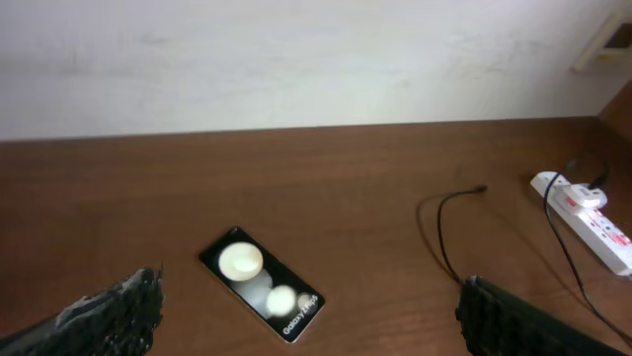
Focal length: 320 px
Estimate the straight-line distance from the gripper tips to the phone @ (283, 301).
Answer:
32.2 cm in a straight line.
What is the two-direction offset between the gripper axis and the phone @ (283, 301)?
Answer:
Move the gripper 4.0 cm to the left and 23.6 cm down.
